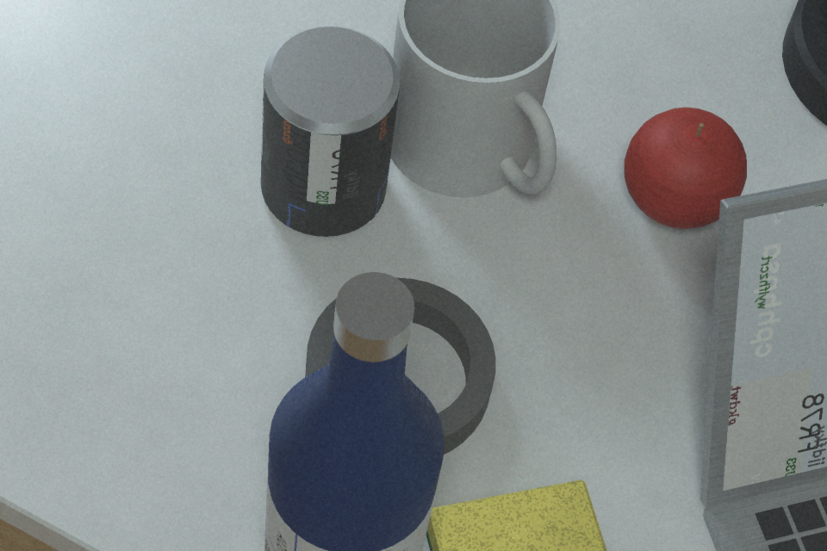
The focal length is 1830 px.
As the crow flies, the bottle at 356,436 to the point at 250,65 is 0.435 m.
The distance between the camera and the bottle at 356,436 comes out to 0.745 m.
The mug at 469,114 lies at roughly 1.017 m from the camera.
The camera sees the point at 158,202 at a depth of 1.067 m.
The distance separating the mug at 469,114 and the can at 327,129 is roughly 0.089 m.
Between the point at 436,498 and the point at 388,33, the one that lies farther from the camera is the point at 388,33.
